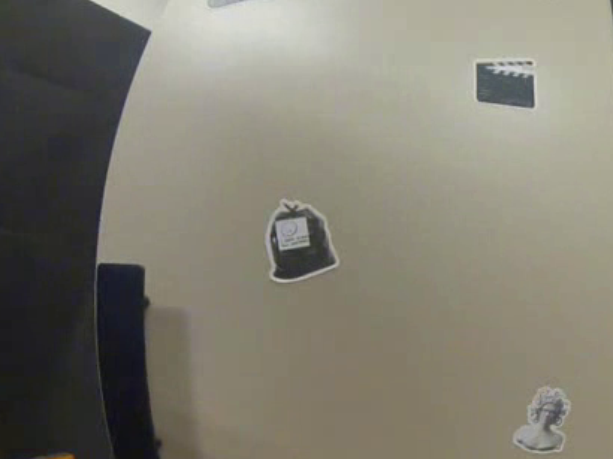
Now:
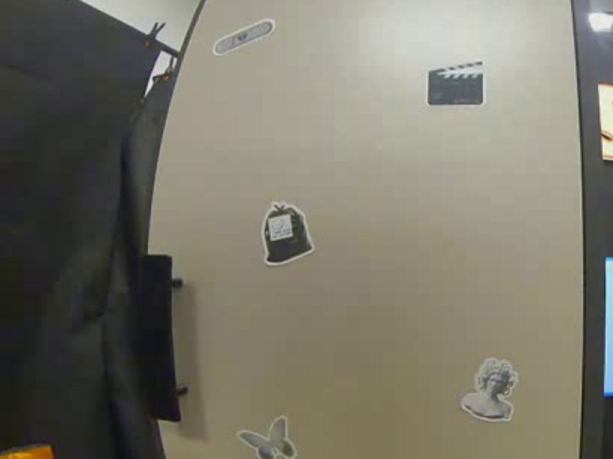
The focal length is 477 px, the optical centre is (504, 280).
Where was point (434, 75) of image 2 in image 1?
[482, 69]
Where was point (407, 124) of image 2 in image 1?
[452, 124]
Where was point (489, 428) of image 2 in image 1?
[539, 457]
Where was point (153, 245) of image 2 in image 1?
moved
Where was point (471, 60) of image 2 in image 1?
[520, 58]
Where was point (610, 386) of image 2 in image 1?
out of view
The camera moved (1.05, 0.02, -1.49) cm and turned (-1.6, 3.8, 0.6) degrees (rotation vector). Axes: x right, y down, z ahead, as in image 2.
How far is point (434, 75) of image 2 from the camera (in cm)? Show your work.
In image 1: (482, 69)
Lens distortion: too large to triangulate
Depth ≈ 35.0 cm
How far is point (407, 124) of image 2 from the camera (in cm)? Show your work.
In image 1: (452, 124)
Lens distortion: too large to triangulate
Depth ≈ 34.8 cm
